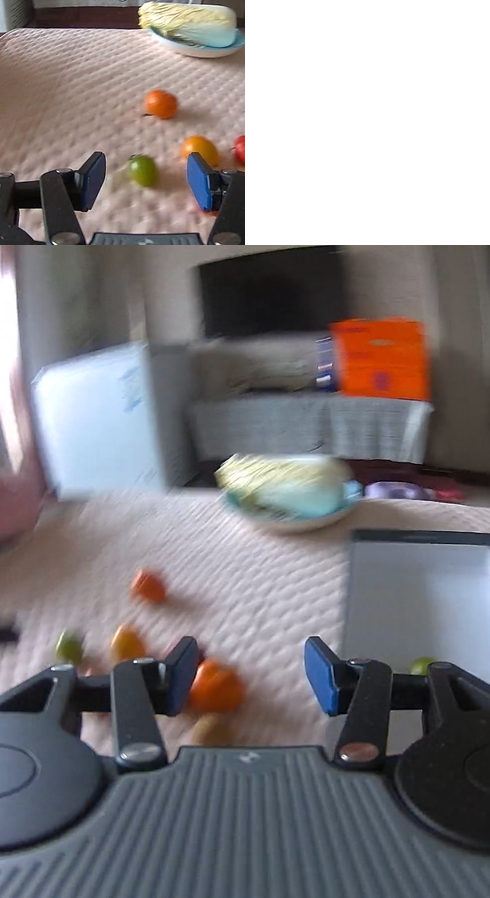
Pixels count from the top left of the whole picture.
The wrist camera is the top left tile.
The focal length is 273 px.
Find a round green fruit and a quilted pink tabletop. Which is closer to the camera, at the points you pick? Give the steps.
Round green fruit: pixel (144, 169), depth ~ 24.3 cm
Quilted pink tabletop: pixel (45, 99), depth ~ 35.9 cm
Comparison: 24.3 < 35.9
Closer: round green fruit
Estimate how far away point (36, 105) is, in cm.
34.6
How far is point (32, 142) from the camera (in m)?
0.286
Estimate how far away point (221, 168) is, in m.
0.273
